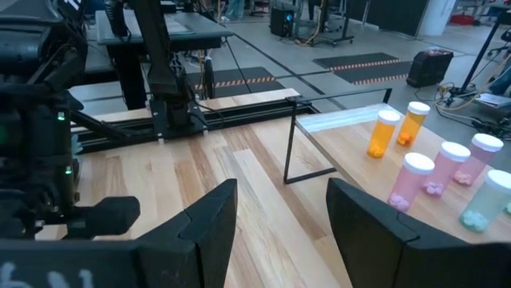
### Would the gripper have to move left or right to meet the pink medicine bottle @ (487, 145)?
right

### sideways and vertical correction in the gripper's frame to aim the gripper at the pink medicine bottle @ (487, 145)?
24.0 cm to the right, then 4.3 cm down

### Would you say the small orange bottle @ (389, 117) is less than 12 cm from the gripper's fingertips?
no

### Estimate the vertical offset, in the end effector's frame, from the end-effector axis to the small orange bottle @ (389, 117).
2.6 cm down

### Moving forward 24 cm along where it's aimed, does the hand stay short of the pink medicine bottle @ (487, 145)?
no

